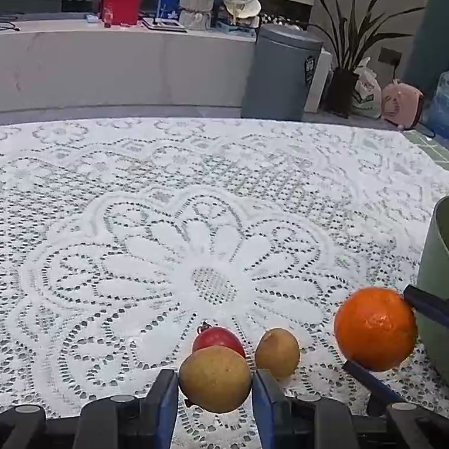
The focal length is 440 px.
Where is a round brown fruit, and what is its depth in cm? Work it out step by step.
Location: (216, 379)
Endpoints: (215, 346), (215, 413)
Size in the image = 413 - 346 = 67 px
Physical size ≈ 2.3 cm
Distance from the camera = focal length · physical size / size in the image = 440 · 2.3 / 67 = 15.1 cm
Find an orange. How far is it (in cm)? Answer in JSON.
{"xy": [376, 328], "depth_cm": 20.2}
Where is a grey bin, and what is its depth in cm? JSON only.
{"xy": [279, 73], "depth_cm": 150.2}
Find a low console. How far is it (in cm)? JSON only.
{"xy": [12, 61], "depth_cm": 129.0}
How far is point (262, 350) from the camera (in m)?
0.232
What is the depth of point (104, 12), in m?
1.440
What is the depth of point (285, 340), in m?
0.233
